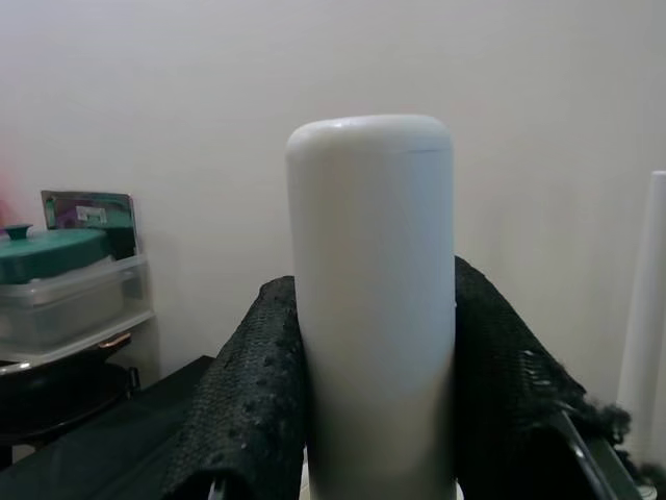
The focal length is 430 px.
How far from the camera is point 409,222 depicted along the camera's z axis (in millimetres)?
62

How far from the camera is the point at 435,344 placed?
6.6 centimetres

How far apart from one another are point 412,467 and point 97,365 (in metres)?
0.96

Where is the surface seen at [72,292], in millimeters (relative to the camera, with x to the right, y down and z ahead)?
(-520, 81, 814)

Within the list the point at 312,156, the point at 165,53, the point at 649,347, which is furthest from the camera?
the point at 165,53

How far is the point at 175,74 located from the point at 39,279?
468mm

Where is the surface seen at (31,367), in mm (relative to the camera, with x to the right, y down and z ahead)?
(-559, 212, 759)

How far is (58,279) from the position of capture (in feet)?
2.62

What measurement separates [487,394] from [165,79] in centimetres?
90.8

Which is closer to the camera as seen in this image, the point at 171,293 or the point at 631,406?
the point at 631,406

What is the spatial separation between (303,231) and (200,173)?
83.0cm

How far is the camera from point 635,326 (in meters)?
0.49

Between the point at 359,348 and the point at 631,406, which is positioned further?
the point at 631,406

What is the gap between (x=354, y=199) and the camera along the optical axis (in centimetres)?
6.1

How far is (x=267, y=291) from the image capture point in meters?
0.08

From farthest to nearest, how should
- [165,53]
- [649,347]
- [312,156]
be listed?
[165,53] > [649,347] > [312,156]

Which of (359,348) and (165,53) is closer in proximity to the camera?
(359,348)

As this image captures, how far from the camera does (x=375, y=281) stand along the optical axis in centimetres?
6.2

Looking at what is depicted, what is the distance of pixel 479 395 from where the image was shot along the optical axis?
0.208 ft

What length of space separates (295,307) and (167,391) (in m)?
0.84

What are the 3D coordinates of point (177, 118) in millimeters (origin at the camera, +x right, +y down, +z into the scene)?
(-318, -260, 826)

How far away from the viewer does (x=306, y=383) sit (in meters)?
0.07

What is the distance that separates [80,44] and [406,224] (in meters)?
1.05
